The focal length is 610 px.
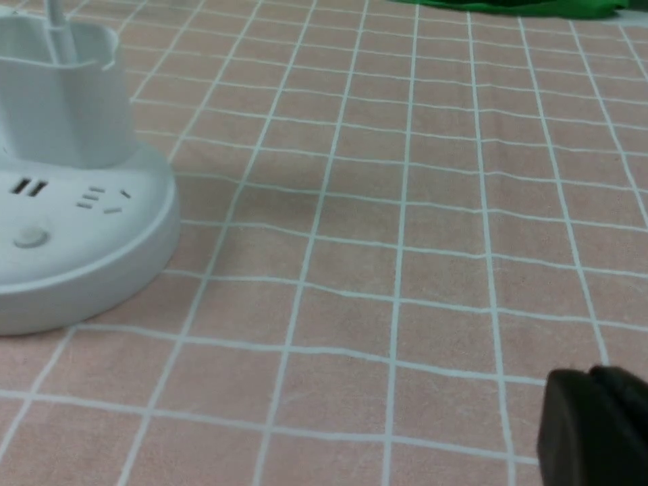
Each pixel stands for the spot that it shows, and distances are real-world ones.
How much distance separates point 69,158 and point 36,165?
1.8cm

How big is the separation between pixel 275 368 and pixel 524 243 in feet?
0.52

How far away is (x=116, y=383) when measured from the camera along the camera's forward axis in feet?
0.85

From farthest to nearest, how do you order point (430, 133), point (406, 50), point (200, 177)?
point (406, 50)
point (430, 133)
point (200, 177)

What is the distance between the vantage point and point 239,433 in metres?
0.25

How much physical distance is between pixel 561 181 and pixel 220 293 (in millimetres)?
228

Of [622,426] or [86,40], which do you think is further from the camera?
[86,40]

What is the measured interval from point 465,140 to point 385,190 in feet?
0.28

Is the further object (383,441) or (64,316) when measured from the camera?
(64,316)

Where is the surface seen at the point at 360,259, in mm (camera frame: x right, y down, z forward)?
(20, 9, 324)

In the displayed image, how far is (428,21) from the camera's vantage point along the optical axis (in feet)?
1.85

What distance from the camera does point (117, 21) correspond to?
528 mm

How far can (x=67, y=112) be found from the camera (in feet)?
0.98

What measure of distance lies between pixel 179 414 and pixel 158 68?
30.4cm

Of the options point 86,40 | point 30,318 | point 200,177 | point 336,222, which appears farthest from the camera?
point 200,177

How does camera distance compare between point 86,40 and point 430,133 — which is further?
point 430,133

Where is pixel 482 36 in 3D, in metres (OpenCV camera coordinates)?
(0.141, -0.184, 0.543)

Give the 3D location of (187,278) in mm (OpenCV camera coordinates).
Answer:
(-67, 18, 309)

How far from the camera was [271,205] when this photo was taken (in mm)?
354

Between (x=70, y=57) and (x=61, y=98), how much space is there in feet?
0.08

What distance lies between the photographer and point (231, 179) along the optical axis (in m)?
0.37

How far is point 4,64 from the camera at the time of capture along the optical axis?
0.941 feet

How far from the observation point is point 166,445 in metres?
0.24
